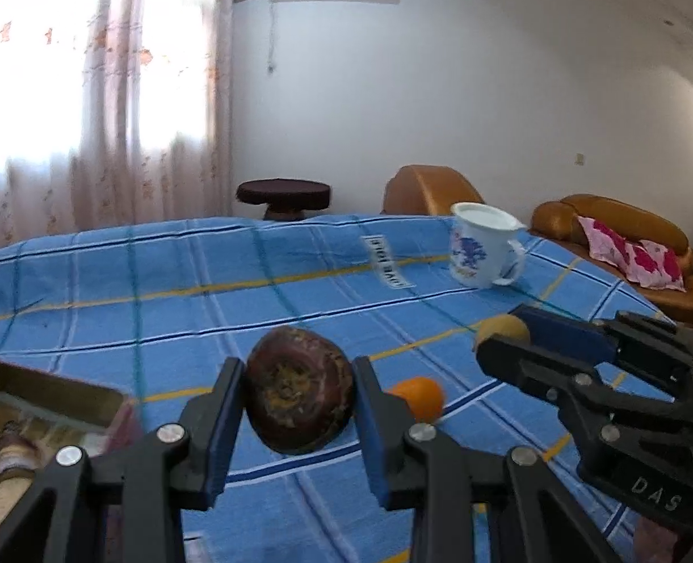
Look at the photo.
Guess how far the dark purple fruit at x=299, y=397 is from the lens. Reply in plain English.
Approximately 3.9 inches.
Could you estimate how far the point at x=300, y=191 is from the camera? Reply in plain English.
It's roughly 79.3 inches from the lens.
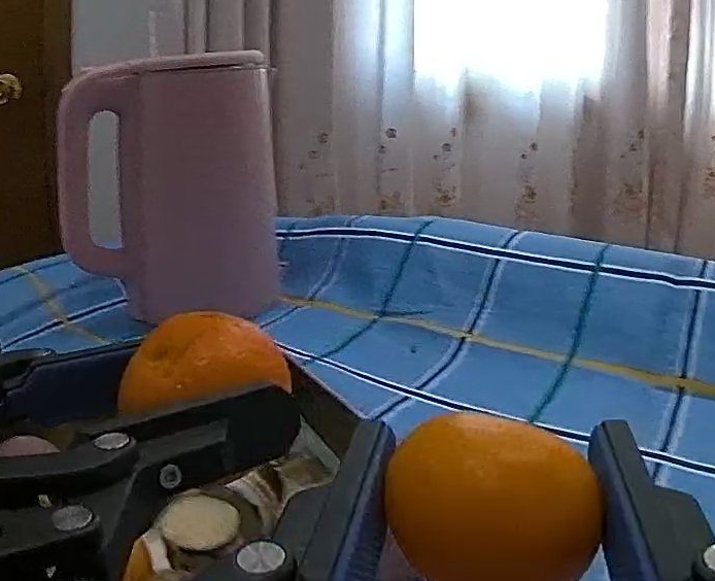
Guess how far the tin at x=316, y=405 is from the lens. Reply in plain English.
Approximately 12.7 inches.
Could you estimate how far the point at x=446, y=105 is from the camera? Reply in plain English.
It's roughly 47.8 inches from the lens.
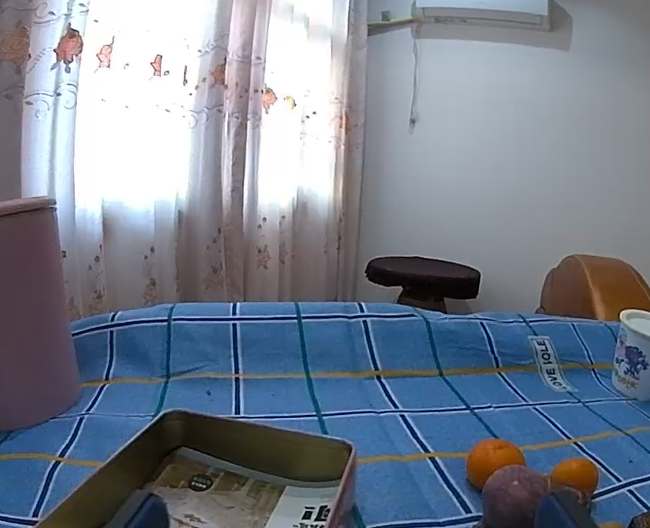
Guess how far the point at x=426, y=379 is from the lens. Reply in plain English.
Approximately 18.8 inches.
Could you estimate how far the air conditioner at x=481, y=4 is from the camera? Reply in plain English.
It's roughly 87.0 inches from the lens.
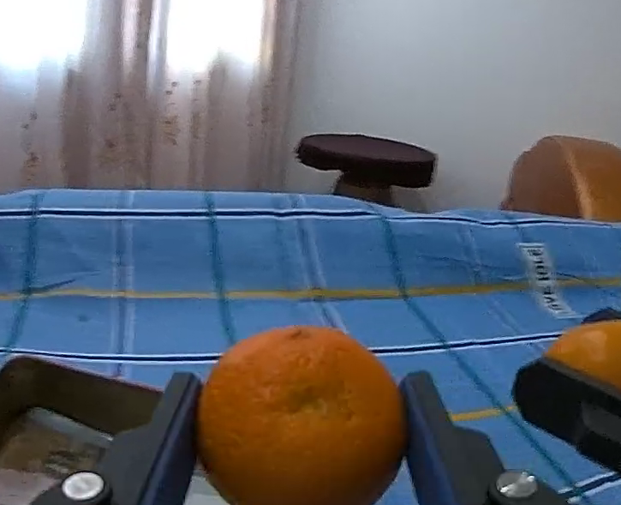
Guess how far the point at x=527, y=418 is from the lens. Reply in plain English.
Approximately 4.8 inches.
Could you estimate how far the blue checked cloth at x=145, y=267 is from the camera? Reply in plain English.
It's roughly 15.9 inches from the lens.
